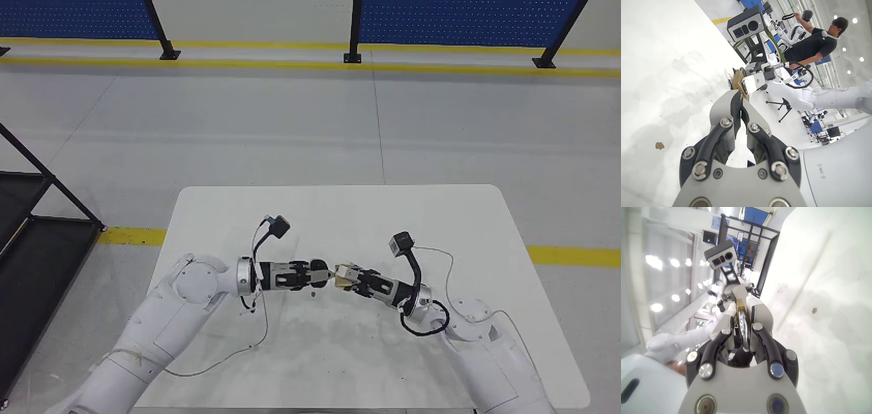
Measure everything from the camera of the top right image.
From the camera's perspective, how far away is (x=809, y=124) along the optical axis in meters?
4.766

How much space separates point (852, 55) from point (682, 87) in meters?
6.452

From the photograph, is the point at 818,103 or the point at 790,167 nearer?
the point at 790,167

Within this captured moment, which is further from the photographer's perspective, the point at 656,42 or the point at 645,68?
the point at 656,42

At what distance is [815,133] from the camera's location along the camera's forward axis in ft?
15.116

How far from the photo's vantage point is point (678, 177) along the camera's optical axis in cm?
17.4

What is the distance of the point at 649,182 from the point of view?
0.141 metres

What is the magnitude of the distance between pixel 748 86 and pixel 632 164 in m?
0.198

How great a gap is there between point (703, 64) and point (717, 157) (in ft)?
1.097

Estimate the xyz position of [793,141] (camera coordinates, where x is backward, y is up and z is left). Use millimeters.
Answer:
(-3184, -1118, -1408)

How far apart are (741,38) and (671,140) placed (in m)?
0.233

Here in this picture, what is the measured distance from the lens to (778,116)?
9.400ft

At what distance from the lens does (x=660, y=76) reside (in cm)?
21.1

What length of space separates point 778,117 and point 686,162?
9.637 ft

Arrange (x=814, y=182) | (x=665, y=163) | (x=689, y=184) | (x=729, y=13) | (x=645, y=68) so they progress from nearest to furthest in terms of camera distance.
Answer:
(x=689, y=184)
(x=665, y=163)
(x=645, y=68)
(x=814, y=182)
(x=729, y=13)

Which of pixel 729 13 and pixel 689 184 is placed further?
pixel 729 13

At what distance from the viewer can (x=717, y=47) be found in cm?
45.1

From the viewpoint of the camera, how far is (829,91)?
0.455 metres

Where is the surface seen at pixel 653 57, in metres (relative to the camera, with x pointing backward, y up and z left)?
(-0.212, 0.100, 0.204)

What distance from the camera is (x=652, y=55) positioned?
0.212m

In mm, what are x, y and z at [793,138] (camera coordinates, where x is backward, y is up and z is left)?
(-3233, -1054, -1409)

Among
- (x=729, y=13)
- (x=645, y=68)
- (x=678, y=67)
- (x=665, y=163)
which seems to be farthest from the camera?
(x=729, y=13)

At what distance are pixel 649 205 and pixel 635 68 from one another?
22.6 centimetres
